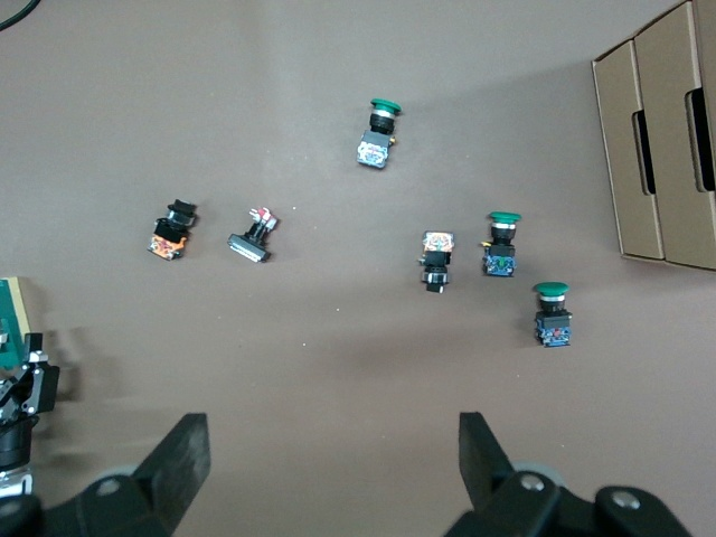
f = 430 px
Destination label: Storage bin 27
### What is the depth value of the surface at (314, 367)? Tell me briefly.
The surface at (314, 367) is at a depth of 23.2 inches.

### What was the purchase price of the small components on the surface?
The photo cannot tell.

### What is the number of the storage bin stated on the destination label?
The storage bin number is 27.

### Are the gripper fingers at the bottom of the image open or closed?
Open, spread apart

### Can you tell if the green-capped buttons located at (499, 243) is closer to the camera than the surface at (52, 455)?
Yes

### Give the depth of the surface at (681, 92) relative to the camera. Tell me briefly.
The depth of the surface at (681, 92) is 15.2 inches.

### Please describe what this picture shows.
Several small electrical components lie scattered on a plain grey-brown surface, with dark gripper fingers at the bottom edge and a cardboard-coloured object at the upper right.

